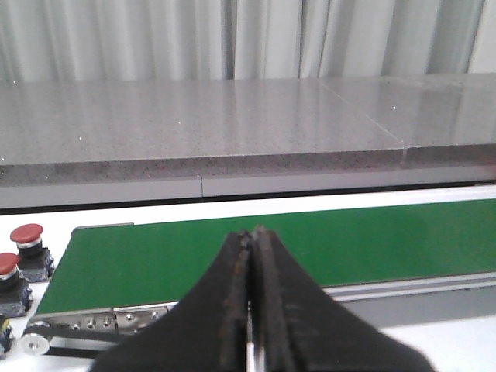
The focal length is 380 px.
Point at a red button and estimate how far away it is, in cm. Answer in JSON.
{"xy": [28, 232], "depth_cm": 48.7}
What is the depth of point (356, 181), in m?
0.720
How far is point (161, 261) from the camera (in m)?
0.446
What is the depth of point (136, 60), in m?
1.207
